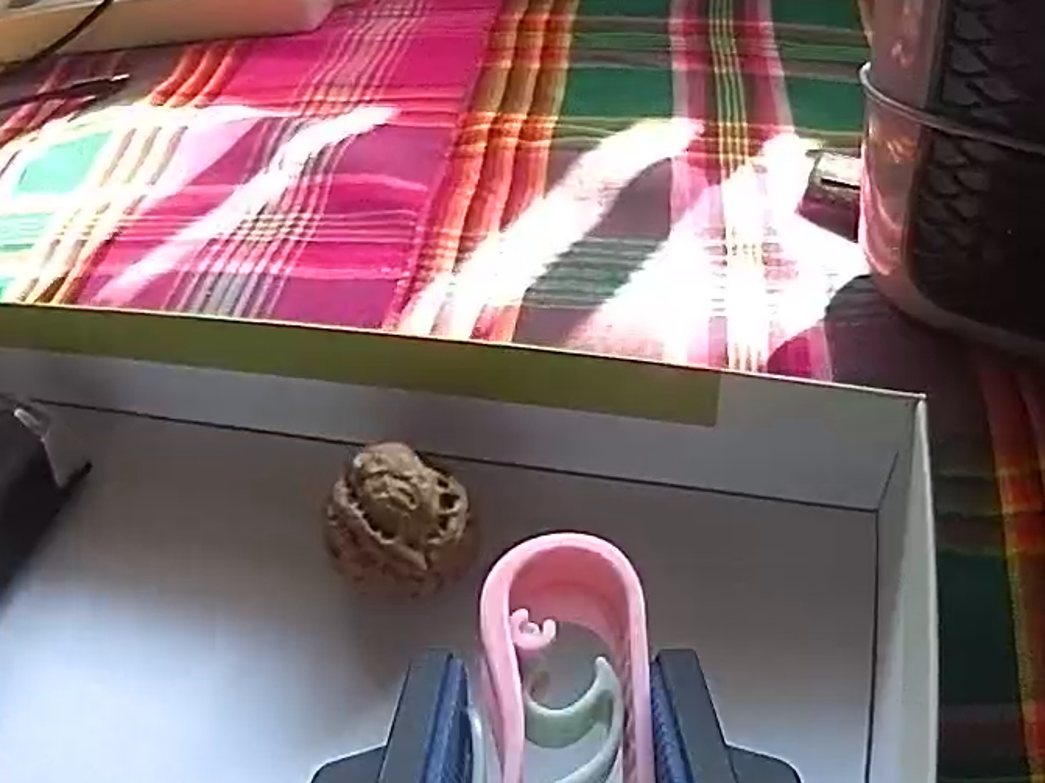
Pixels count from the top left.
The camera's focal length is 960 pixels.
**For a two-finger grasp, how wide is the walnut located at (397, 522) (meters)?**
0.027 m.

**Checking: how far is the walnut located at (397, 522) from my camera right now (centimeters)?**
16.3 cm.

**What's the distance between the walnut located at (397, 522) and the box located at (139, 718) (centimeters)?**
6.6 cm.

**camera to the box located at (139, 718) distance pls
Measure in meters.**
0.167 m.

